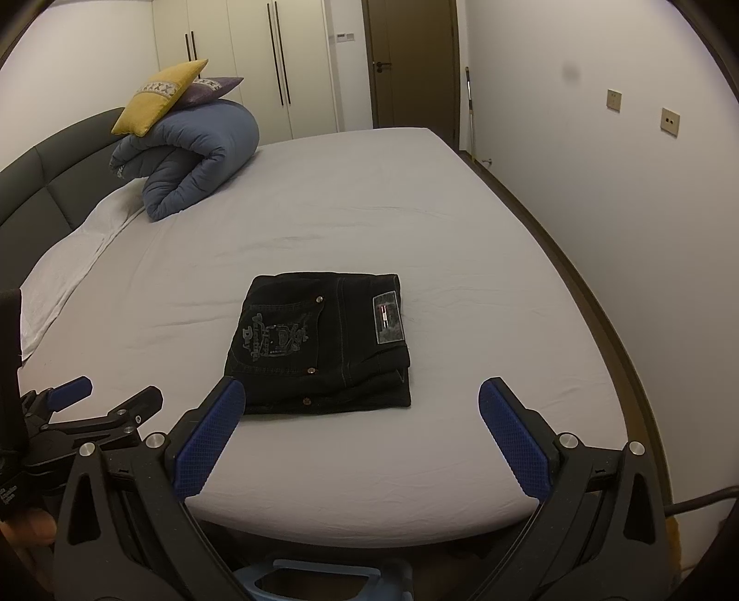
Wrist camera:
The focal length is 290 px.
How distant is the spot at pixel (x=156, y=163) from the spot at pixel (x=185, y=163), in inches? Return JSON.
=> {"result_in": 6.6}
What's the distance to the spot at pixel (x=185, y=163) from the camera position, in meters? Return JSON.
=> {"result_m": 0.894}
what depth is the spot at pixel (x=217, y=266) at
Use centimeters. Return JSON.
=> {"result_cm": 58.8}
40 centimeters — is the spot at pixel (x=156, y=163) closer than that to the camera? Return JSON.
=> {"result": false}
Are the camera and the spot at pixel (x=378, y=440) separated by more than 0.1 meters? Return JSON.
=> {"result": true}
